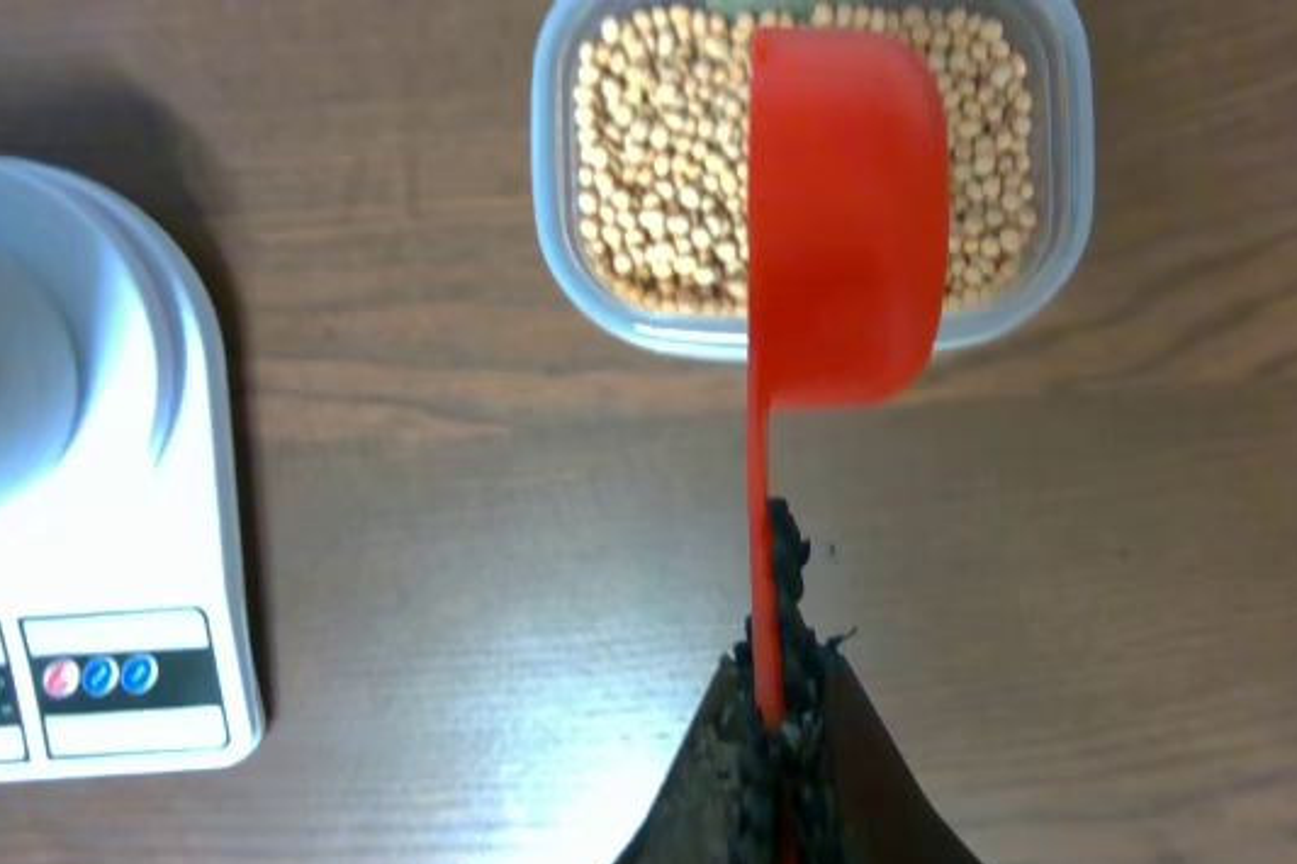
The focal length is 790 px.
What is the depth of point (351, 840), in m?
0.303
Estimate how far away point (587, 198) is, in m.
0.234
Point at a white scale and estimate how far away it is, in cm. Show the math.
Position in the image: (120, 658)
Endpoints: (126, 203), (126, 772)
Apparent span = 772 - 203 = 569 px
True span: about 20.6 cm
Depth = focal length * true span / apparent span = 790 * 20.6 / 569 = 28.6 cm
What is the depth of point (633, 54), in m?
0.238
